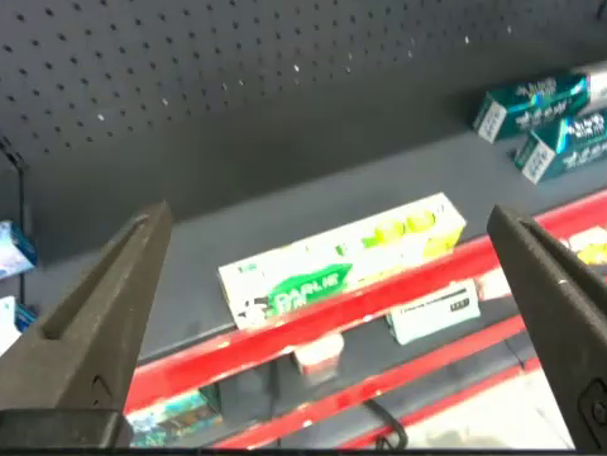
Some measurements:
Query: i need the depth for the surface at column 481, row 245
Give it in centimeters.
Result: Roughly 41.0 centimeters.
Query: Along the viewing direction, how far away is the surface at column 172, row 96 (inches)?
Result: Close to 20.0 inches.
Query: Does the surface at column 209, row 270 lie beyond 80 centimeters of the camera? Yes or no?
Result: no
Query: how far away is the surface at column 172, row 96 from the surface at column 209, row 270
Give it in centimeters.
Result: roughly 23.7 centimeters
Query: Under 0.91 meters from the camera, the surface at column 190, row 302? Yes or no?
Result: yes
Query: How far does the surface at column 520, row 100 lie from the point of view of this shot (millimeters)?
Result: That's 470 millimeters.
